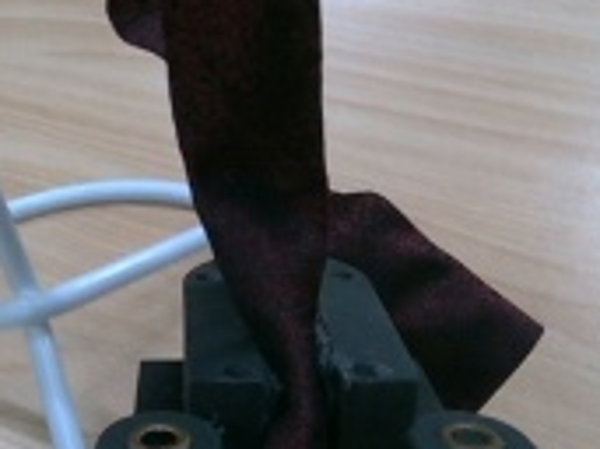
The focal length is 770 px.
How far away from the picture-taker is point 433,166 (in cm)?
20.9

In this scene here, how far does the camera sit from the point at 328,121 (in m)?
0.226

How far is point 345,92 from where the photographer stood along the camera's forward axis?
23.6cm

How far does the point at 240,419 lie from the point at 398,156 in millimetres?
144

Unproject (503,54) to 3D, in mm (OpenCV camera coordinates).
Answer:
(61, -51, 245)

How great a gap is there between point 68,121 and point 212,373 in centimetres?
17.1

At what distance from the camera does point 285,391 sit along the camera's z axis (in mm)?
83

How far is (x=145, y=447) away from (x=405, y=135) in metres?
0.162

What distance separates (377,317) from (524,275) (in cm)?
9.8

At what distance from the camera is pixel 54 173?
212 mm

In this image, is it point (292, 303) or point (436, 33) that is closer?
point (292, 303)

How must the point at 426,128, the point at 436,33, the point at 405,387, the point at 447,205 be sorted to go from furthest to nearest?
1. the point at 436,33
2. the point at 426,128
3. the point at 447,205
4. the point at 405,387

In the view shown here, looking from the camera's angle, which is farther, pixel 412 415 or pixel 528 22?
pixel 528 22

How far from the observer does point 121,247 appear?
0.623 feet

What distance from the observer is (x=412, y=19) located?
0.865 feet

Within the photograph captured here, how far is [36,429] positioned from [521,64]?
6.85 inches

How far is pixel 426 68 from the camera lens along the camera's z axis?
242mm

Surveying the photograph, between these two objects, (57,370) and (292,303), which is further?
(57,370)

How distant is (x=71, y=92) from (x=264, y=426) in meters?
0.189

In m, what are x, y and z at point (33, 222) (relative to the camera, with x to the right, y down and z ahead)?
(-0.071, -0.001, 0.198)

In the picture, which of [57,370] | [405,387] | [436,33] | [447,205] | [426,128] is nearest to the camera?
[405,387]

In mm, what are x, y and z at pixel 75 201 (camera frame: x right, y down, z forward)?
(-60, -6, 200)

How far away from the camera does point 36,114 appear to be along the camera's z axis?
0.235 meters
